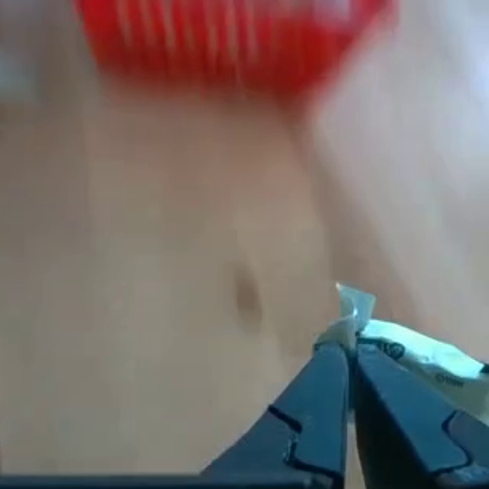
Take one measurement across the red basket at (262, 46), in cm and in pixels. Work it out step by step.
Real size ~ 9.1 cm
Edges: (91, 49), (349, 49)
Apparent size = 349 - 91 = 258 px
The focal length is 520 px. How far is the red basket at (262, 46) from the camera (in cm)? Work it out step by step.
Distance from the camera = focal length * real size / apparent size = 520 * 9.1 / 258 = 18.3 cm
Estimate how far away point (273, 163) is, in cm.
20.8
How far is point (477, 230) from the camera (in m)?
0.22
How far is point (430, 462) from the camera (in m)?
0.06
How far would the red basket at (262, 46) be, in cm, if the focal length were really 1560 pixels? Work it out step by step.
Distance from the camera = focal length * real size / apparent size = 1560 * 9.1 / 258 = 55.0 cm
